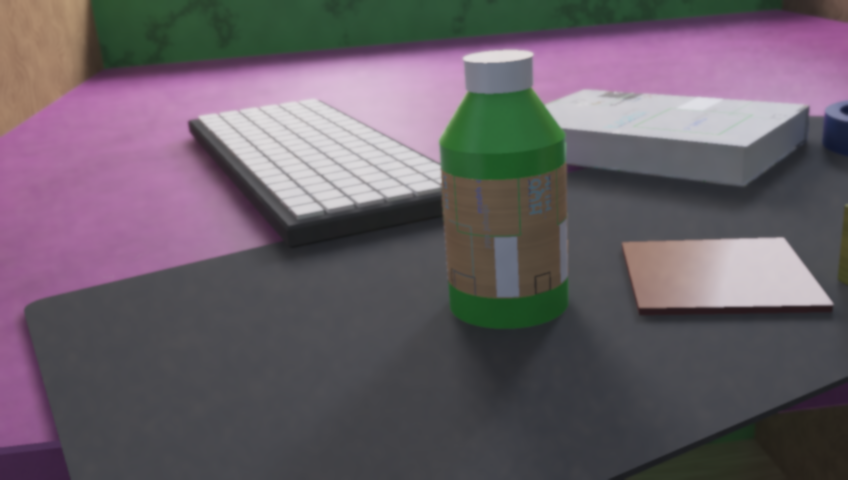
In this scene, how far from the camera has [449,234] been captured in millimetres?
397

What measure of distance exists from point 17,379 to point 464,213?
0.210m

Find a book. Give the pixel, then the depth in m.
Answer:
(679, 134), 0.587 m

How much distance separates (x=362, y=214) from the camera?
0.522m

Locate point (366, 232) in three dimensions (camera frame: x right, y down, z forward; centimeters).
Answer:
(-3.4, -0.4, 52.9)

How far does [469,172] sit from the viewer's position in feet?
1.228

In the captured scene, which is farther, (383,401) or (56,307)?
(56,307)

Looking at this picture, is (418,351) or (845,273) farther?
(845,273)

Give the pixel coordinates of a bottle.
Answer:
[504, 198]

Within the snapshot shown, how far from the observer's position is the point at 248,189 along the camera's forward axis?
23.40 inches

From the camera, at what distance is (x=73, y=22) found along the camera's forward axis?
1.173 metres

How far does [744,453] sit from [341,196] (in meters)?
1.300

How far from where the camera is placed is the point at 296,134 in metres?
0.719

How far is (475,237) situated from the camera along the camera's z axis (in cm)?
38.4

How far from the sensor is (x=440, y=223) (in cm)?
53.5

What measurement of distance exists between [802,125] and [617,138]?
145 millimetres

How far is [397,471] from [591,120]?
1.323ft

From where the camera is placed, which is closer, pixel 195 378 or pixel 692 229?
pixel 195 378

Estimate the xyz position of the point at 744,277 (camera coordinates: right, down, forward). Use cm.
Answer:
(15.2, 1.8, 41.8)
